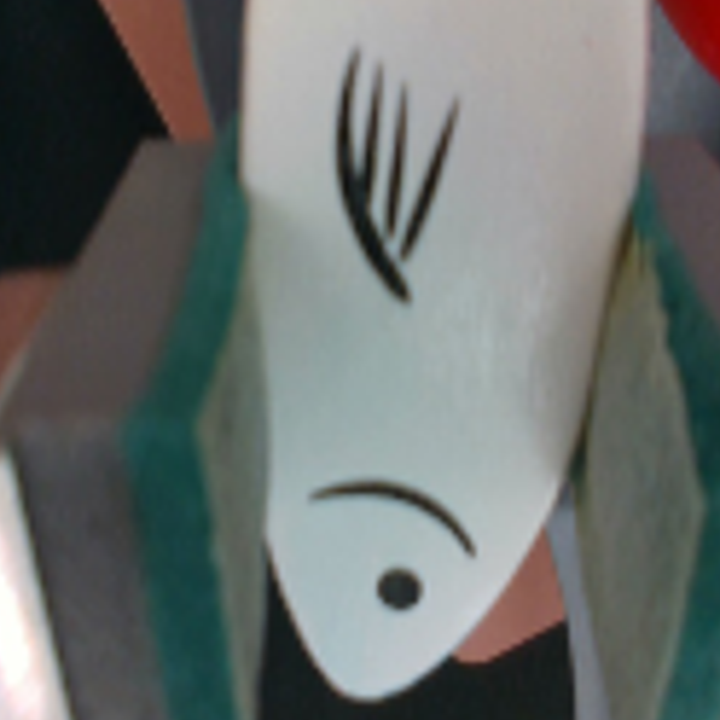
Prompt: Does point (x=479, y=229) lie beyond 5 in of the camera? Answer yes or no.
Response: no

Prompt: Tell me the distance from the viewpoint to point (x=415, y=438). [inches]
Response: 3.2

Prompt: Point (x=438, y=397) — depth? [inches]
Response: 3.2

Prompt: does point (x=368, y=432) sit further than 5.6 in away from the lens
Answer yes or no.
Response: no

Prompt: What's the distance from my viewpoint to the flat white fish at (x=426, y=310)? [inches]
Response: 3.0

